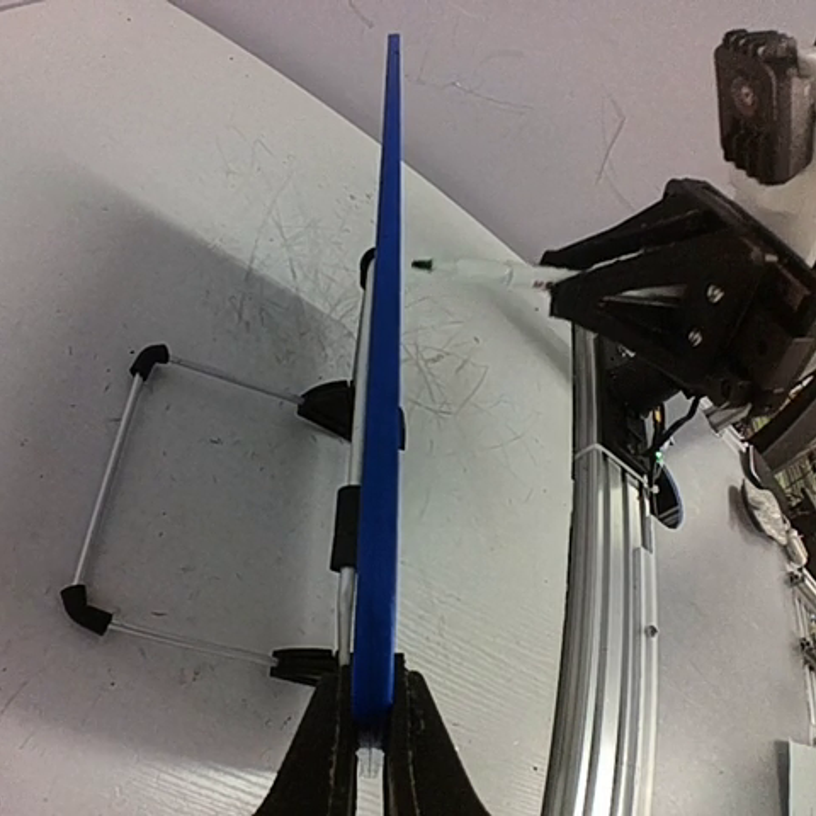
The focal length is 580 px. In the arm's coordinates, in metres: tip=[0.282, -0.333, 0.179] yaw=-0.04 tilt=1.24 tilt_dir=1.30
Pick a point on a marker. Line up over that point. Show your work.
Marker: at (485, 274)
Spot straight below the gripper: (153, 747)
Error right in the picture: about 0.040 m
Error up in the picture: about 0.140 m
Picture right, in the arm's axes = (cos(yaw), sin(yaw)) = (cos(-0.04), sin(-0.04)) = (0.999, -0.040)
Picture up, in the arm's axes = (-sin(yaw), cos(yaw)) = (0.040, 0.999)
Move = error right * picture right + error up * picture up = 0.040 * (0.999, -0.040) + 0.140 * (0.040, 0.999) = (0.046, 0.138) m
Goal = tip + move = (0.282, -0.333) + (0.046, 0.138) = (0.328, -0.195) m
Length of the move = sqrt(0.046^2 + 0.138^2) = 0.145 m
Lined up before the move (within 0.02 m)? 0.145 >= 0.02, so no
